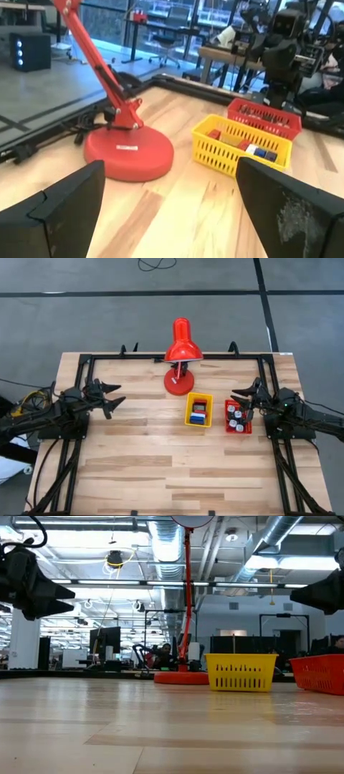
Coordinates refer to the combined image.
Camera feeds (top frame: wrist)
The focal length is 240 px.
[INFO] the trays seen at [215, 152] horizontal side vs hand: right
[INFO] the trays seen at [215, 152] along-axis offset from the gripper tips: 258 millimeters
